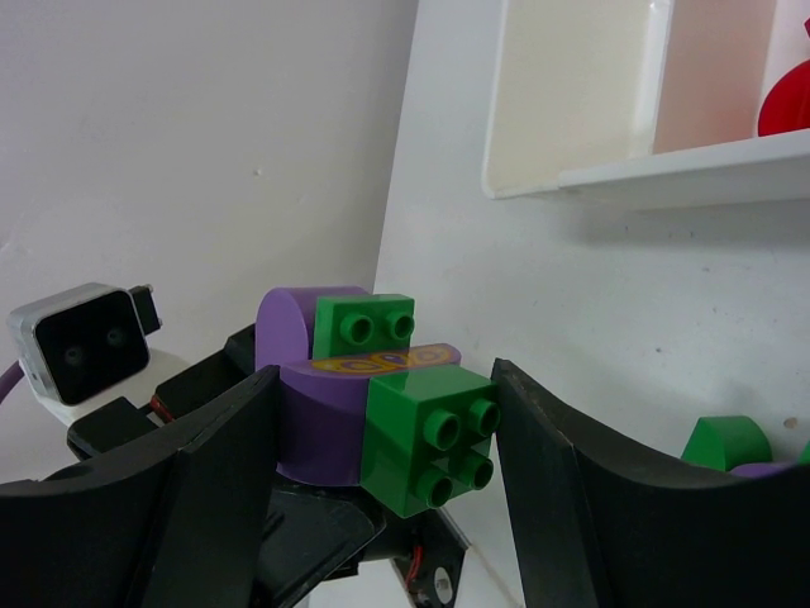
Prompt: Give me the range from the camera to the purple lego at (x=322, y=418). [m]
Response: 0.128 m, roughly.

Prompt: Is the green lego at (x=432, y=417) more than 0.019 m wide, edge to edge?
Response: yes

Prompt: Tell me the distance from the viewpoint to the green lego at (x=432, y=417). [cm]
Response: I'd say 11.7 cm.

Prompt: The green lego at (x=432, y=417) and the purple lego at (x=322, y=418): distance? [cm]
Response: Looks like 3.0 cm.

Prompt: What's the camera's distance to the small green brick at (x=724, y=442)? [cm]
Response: 19.9 cm, roughly.

